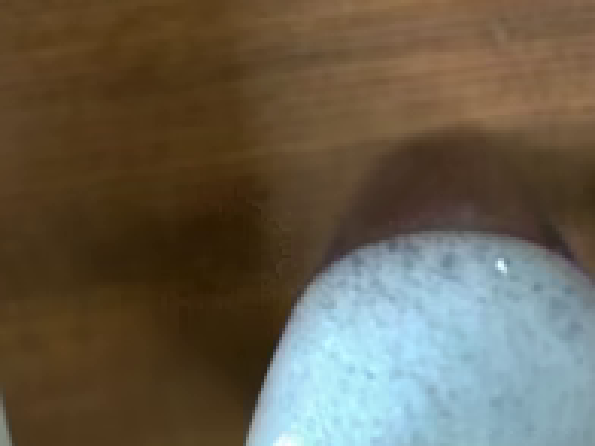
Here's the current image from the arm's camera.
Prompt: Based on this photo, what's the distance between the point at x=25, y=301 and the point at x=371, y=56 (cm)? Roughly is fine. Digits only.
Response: 9

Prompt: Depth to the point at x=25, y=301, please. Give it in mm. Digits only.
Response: 209

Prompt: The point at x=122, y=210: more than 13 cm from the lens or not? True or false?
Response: True.

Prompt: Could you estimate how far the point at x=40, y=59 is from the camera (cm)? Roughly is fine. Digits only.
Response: 20

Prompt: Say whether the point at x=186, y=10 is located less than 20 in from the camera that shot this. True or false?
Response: True.

